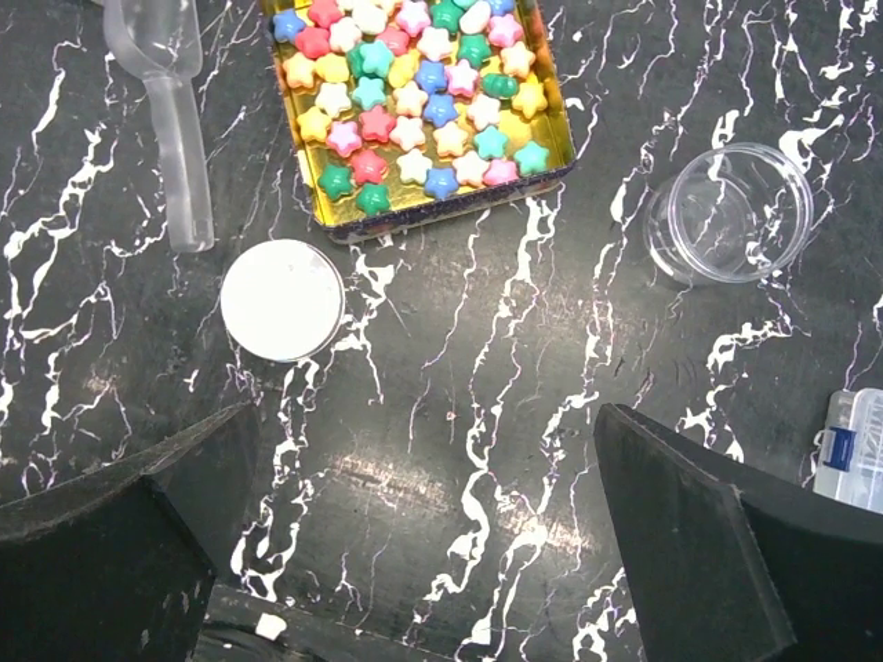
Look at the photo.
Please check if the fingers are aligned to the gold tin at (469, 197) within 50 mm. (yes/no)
No

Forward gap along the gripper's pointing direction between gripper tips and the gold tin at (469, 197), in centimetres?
Roughly 22.4 cm

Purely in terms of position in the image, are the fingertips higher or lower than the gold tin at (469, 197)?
Lower

